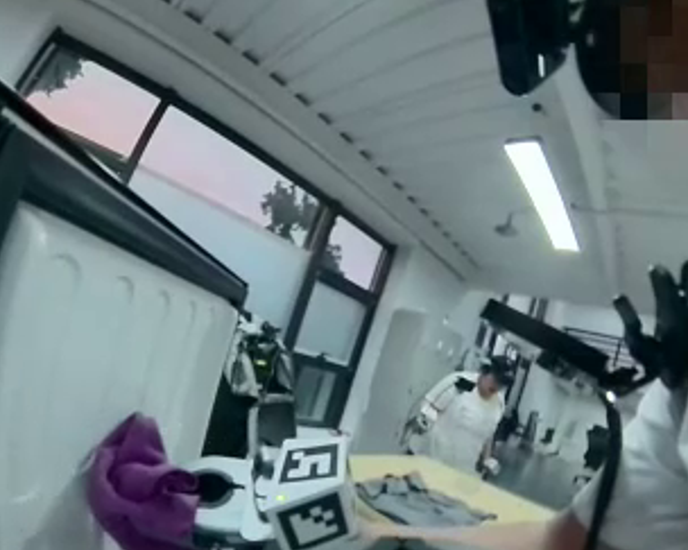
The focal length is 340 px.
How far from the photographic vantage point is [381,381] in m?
2.917

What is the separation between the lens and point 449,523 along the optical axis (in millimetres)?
762

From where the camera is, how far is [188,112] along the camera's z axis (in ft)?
7.429

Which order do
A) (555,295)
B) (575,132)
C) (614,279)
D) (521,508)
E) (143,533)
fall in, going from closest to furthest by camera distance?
1. (143,533)
2. (521,508)
3. (575,132)
4. (614,279)
5. (555,295)

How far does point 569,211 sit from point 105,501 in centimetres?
221.1

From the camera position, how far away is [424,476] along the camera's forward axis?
1181 mm

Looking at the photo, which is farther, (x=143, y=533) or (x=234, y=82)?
(x=234, y=82)

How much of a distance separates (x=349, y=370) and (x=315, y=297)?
0.803 m

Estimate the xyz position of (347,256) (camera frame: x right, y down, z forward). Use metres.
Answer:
(0.030, -0.169, 3.241)

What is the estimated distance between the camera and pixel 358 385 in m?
3.131

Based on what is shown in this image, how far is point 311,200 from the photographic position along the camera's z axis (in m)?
2.962

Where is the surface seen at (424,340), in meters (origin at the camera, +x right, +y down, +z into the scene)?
(0.706, 0.562, 2.922)

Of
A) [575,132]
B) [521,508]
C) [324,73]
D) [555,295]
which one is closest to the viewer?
[521,508]

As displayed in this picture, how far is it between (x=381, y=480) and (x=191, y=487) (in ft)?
3.124

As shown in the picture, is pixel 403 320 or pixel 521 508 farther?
pixel 403 320

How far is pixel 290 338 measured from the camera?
9.337ft

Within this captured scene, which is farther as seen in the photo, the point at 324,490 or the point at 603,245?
the point at 603,245

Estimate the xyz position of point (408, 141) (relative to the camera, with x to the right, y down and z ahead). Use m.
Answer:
(0.421, -0.929, 2.370)

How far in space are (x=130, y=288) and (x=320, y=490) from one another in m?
0.206

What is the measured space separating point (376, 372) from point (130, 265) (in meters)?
2.924

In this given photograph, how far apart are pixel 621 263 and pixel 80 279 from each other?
334.7 cm

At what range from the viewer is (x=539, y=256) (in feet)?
9.958

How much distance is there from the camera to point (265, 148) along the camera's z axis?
103.54 inches
